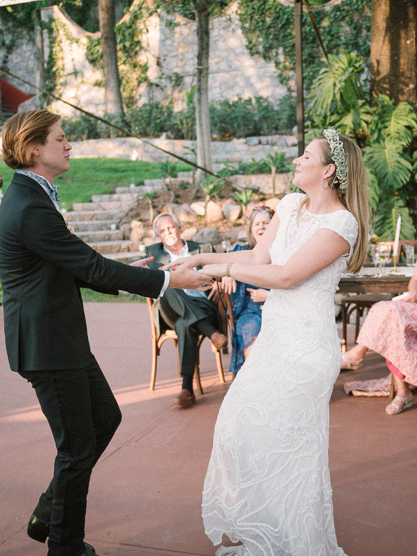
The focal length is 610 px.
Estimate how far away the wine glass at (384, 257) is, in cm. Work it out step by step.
Opposite edges: (381, 242), (381, 276)
Physical size: about 26.6 cm
Size in pixels = 276 - 242 = 34 px
Distance = focal length * physical size / size in pixels = 610 * 26.6 / 34 = 477.2 cm
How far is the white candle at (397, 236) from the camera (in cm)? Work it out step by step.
Opposite edges: (400, 215), (394, 256)
Physical size: about 35.2 cm
Size in pixels = sqrt((400 - 394)^2 + (256 - 215)^2) = 41 px
Distance = focal length * physical size / size in pixels = 610 * 35.2 / 41 = 523.7 cm
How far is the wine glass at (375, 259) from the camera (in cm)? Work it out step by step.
Opposite edges: (374, 243), (377, 275)
Physical size: about 25.0 cm
Size in pixels = sqrt((377 - 374)^2 + (275 - 243)^2) = 32 px
Distance = focal length * physical size / size in pixels = 610 * 25.0 / 32 = 476.6 cm
